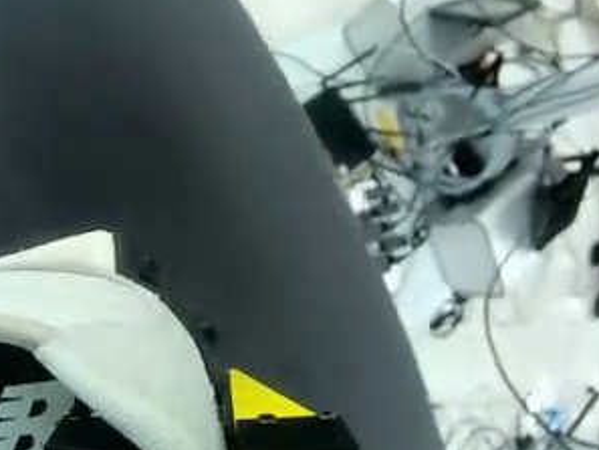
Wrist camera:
<question>Can you estimate how far the surface at column 154, row 39 is from the surface at column 452, row 404? Reply in plain English.</question>
<answer>About 145.8 cm apart.</answer>
<question>Can you estimate how far the surface at column 521, row 412 is from the surface at column 503, row 303? Reply in plain English.</question>
<answer>About 52.9 cm apart.</answer>
<question>Can you estimate how far the surface at column 103, row 168 is from the surface at column 124, row 166? Reply in plain English.</question>
<answer>About 1.2 cm apart.</answer>
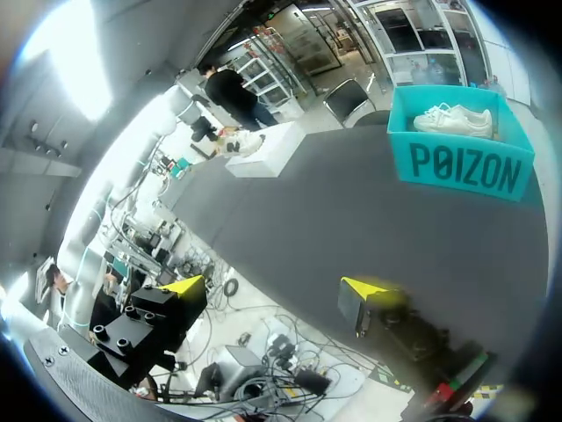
<question>Can you estimate how far the surface at column 376, row 183 is from the surface at column 230, row 307? Reply in plain English.</question>
<answer>About 161.2 cm apart.</answer>
<question>Can you estimate how far the surface at column 389, row 188 is from the surface at column 189, row 276? Reply in plain English.</question>
<answer>About 216.7 cm apart.</answer>
<question>Can you estimate how far the surface at column 418, row 173 is from the surface at column 361, row 127? Reply in plain English.</question>
<answer>About 38.0 cm apart.</answer>
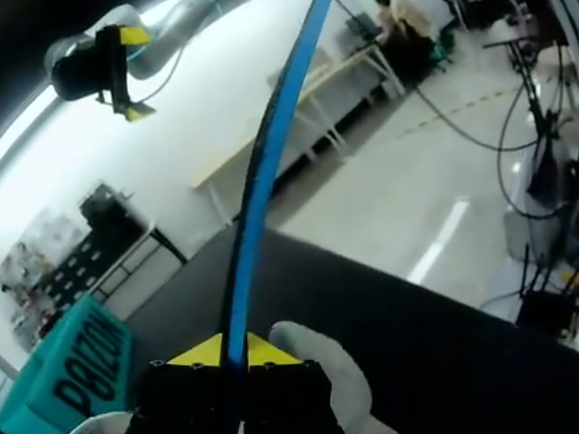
<question>Can you estimate how far the surface at column 2, row 172 is from the surface at column 101, row 187? Reply in plain English.</question>
<answer>About 144.0 cm apart.</answer>
<question>Can you estimate how far the surface at column 390, row 89 is from the surface at column 153, row 266? Reply in plain English.</question>
<answer>About 355.8 cm apart.</answer>
<question>Can you estimate how far the surface at column 4, row 273 is from the surface at column 405, row 304? Reply in plain English.</question>
<answer>About 370.6 cm apart.</answer>
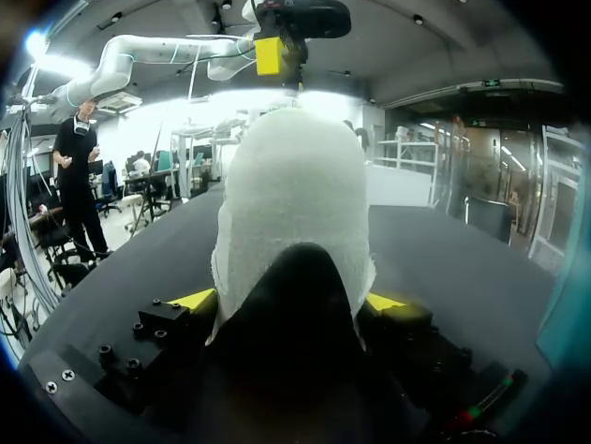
<question>Can you estimate how far the surface at column 415, row 217 is from the surface at column 395, row 155? Reply in plain English.</question>
<answer>About 435.0 cm apart.</answer>
<question>Can you estimate how far the surface at column 308, row 208 is from the surface at column 358, row 73? Reply in plain English.</question>
<answer>About 524.3 cm apart.</answer>
<question>Can you estimate how far the surface at column 130, row 251 is from the surface at column 277, row 166? Reply in plain English.</question>
<answer>About 24.1 cm apart.</answer>
